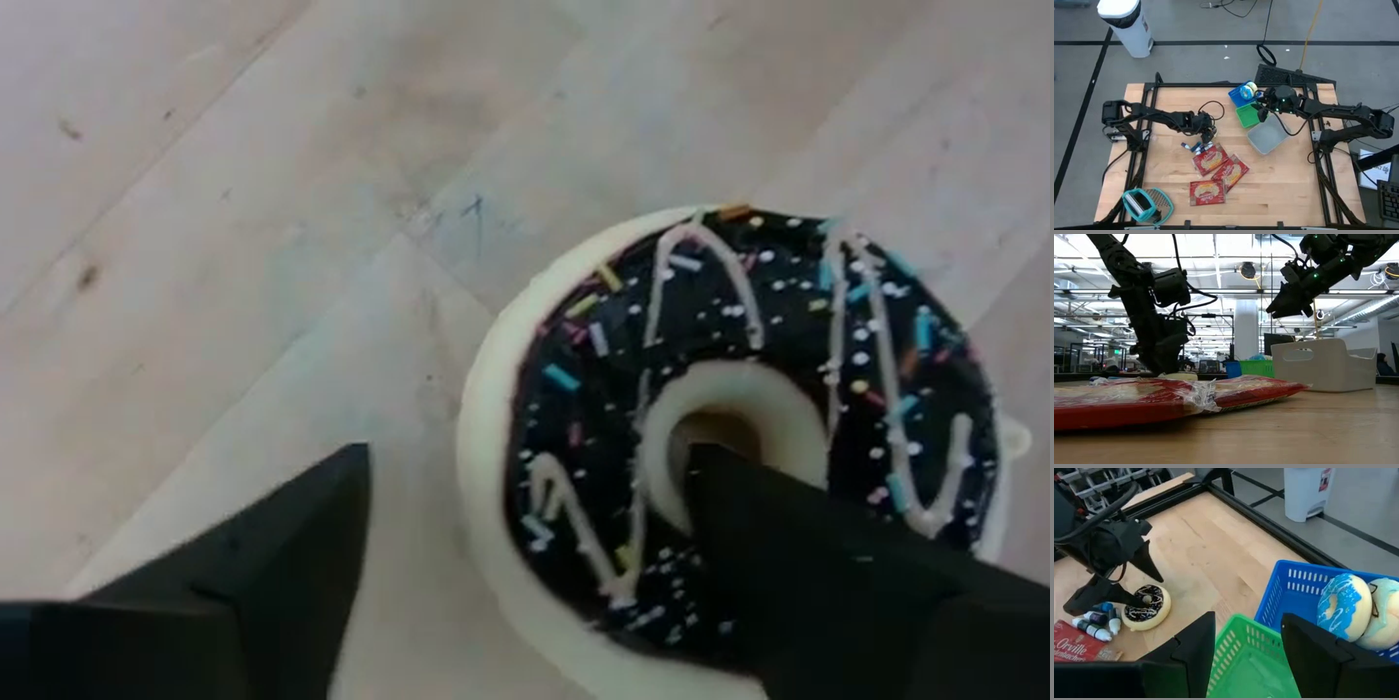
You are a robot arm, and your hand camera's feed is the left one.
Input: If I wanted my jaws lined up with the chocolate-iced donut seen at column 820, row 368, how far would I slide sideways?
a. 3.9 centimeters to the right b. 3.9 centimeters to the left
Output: a.
